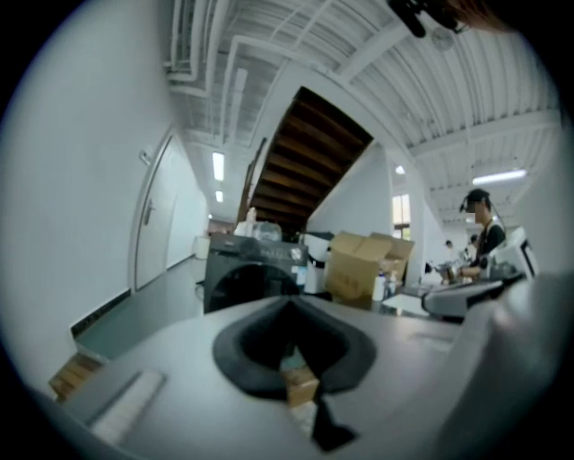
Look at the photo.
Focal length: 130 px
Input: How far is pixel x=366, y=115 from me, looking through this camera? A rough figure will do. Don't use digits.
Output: one hundred thirteen centimetres
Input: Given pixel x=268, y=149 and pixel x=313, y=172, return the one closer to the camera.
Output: pixel x=268, y=149
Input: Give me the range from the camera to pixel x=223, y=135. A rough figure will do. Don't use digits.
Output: one hundred sixty-nine centimetres
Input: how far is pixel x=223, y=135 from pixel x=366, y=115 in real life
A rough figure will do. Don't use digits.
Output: one hundred ninety-six centimetres
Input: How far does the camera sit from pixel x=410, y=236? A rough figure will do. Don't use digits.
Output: one hundred seventy-five centimetres
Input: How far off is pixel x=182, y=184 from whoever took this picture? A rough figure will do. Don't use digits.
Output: two hundred eight centimetres
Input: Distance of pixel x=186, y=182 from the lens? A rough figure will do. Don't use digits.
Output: two hundred twenty-six centimetres
